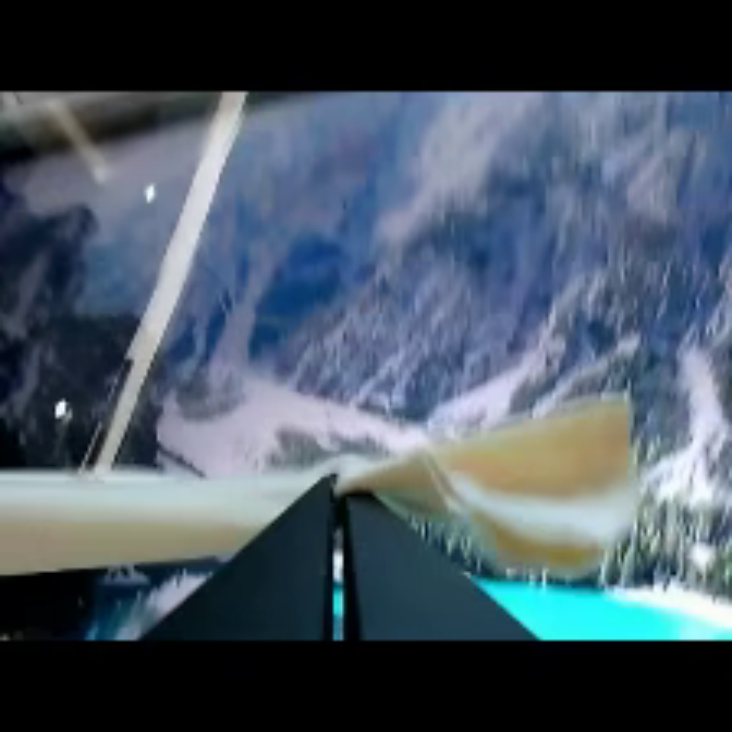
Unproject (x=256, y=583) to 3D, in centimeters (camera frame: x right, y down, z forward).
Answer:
(-0.9, 2.7, 11.3)

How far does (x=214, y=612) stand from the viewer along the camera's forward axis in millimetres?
104

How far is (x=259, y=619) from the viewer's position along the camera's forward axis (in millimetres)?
102

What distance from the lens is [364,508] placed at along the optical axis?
5.67 inches

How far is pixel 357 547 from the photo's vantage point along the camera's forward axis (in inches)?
5.01

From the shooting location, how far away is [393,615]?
10.4 centimetres

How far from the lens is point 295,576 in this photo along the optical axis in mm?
116

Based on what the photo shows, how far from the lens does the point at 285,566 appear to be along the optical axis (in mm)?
118

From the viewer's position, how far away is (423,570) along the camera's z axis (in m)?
0.118

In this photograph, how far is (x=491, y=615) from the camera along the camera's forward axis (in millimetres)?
105

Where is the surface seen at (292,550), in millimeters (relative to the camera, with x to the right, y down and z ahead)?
(-4, 24, 125)
